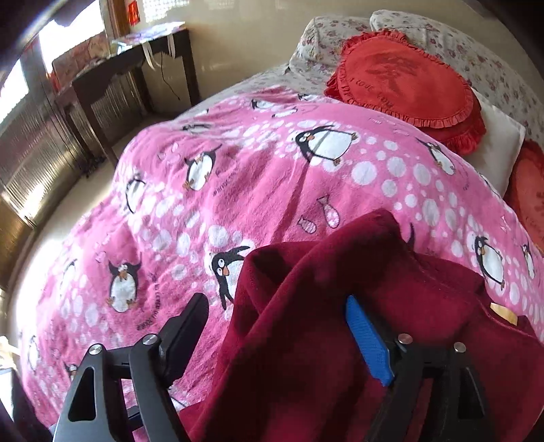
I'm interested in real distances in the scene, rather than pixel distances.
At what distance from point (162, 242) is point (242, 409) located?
0.489 feet

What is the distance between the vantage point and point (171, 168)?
19.5 centimetres

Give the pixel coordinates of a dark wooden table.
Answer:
(97, 78)

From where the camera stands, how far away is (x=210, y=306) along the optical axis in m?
0.149

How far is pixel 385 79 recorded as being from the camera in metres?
0.318

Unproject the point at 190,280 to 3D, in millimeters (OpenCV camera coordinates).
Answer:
(-66, 31, 158)

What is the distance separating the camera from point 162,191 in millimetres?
189

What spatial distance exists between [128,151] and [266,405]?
33.7 centimetres

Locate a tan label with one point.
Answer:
(503,315)

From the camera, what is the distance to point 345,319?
0.101 metres

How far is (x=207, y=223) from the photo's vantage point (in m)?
0.160

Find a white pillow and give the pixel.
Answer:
(496, 150)

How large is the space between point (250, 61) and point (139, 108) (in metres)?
1.403

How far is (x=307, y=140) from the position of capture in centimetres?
16.9

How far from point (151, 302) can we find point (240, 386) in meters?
0.110

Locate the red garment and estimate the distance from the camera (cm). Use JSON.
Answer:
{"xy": [323, 323], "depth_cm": 10.1}

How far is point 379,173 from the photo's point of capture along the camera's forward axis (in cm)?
14.0

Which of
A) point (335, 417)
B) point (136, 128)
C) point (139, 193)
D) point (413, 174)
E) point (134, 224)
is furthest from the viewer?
point (136, 128)

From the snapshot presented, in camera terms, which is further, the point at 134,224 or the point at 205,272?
the point at 134,224

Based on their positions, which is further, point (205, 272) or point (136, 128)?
point (136, 128)

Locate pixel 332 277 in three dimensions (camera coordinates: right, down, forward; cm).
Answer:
(2.8, 1.7, 9.7)
